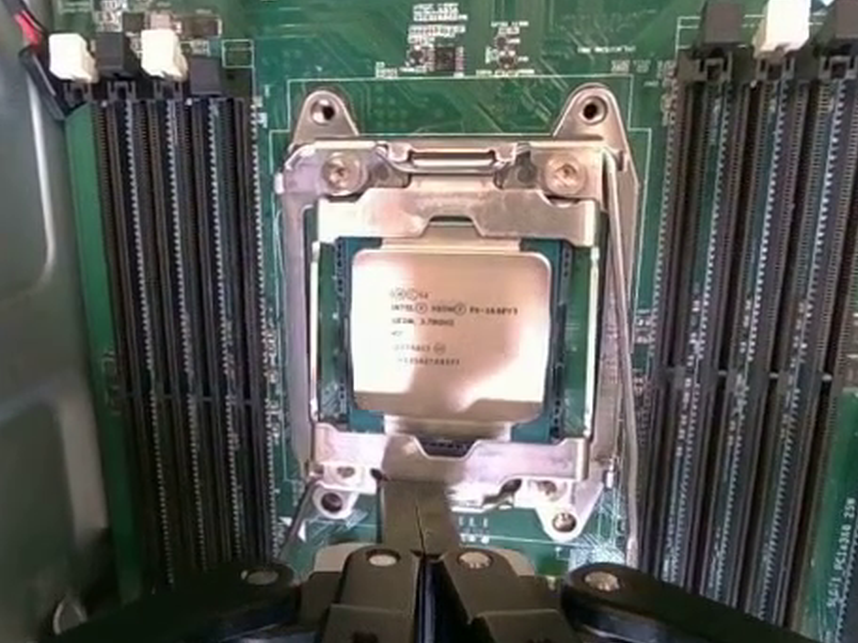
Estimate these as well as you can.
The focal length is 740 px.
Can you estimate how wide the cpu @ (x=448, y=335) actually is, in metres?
0.043 metres
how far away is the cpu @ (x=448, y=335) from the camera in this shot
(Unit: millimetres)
161 millimetres
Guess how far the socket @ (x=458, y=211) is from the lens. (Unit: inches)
6.1 inches
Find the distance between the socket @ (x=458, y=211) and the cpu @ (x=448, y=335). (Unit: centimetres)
2.7 centimetres
